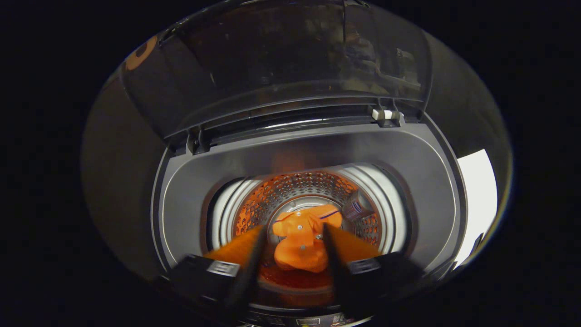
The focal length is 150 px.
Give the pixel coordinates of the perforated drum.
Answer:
(299, 184)

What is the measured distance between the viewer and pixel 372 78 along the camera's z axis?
0.14 m

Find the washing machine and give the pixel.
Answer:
(191, 191)

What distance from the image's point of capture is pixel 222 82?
13.5 centimetres

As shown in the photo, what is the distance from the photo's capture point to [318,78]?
14.5 cm

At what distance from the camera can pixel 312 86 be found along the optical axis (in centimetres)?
15.3

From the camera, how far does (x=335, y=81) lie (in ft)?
0.48

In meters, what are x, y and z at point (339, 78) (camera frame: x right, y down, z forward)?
(0.056, -0.125, 0.143)

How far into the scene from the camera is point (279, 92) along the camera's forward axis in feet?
0.52

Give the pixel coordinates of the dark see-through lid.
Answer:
(281,58)

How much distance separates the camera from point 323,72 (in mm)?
137

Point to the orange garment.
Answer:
(302, 247)

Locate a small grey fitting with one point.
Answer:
[358, 206]

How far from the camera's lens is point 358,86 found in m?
0.15

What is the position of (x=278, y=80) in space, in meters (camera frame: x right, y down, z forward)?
(-0.020, -0.117, 0.144)
